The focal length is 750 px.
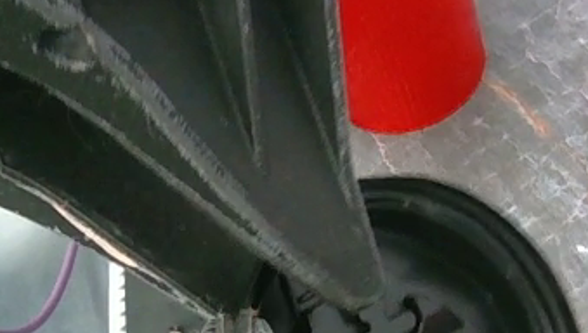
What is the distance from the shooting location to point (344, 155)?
0.526 ft

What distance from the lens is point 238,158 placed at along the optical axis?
0.143 meters

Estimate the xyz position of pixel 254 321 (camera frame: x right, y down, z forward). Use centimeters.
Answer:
(-0.8, 2.9, 13.7)

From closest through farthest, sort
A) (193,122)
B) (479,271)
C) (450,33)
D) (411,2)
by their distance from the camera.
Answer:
1. (193,122)
2. (479,271)
3. (411,2)
4. (450,33)

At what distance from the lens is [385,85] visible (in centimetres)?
46.3

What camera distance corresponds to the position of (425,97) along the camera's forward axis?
0.477 m

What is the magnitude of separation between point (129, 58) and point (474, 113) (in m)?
0.388

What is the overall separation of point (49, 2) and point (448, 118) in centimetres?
40.1

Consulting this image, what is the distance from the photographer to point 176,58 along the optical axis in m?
0.144

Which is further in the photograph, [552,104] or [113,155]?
[552,104]

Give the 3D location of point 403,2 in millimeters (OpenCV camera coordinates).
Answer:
(57, -86, 415)

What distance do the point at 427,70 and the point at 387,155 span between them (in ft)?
0.207

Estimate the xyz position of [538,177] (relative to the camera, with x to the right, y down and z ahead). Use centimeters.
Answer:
(14.1, 0.8, 44.7)

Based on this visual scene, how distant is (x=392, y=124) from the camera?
49.4 cm

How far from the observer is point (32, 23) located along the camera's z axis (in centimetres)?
11.6

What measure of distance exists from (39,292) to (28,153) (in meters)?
0.415

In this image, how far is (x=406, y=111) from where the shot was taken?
19.02 inches

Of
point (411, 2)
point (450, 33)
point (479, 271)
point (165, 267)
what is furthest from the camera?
point (450, 33)

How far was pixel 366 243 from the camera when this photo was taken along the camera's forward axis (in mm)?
157

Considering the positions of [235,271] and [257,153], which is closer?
[257,153]

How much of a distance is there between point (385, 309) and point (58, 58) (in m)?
0.093

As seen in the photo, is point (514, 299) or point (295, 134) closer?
point (295, 134)

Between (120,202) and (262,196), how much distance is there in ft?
0.114
